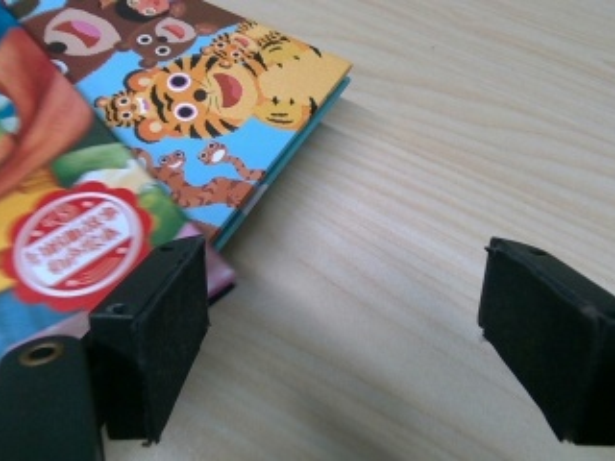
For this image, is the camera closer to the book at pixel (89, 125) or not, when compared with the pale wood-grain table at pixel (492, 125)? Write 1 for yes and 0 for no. 1
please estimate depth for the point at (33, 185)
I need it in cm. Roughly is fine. 12 cm
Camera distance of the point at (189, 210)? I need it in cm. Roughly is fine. 12 cm
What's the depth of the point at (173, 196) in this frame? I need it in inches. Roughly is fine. 5 in
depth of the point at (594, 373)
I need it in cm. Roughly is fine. 6 cm
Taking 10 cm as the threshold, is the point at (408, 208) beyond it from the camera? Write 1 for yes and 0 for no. 1
